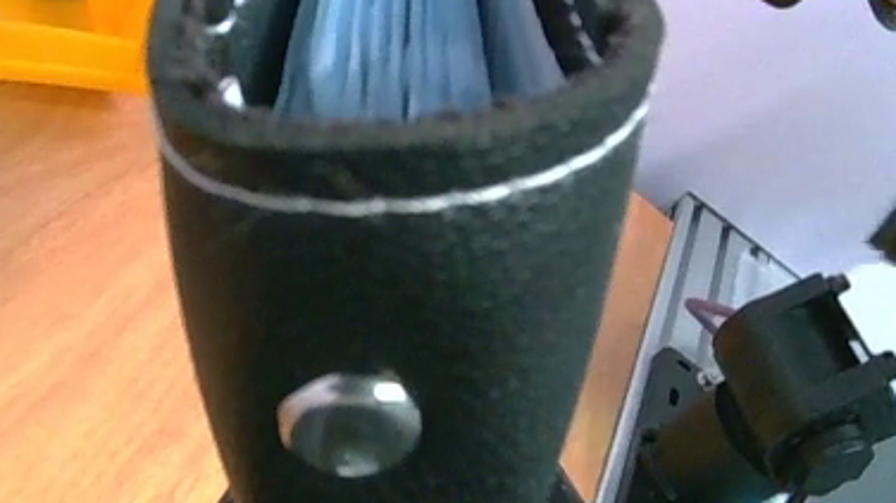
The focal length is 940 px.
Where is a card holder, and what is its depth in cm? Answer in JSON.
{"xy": [420, 249], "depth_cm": 4.2}
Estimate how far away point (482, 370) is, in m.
0.047
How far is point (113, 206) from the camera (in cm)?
47.0
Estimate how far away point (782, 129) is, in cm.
73.7
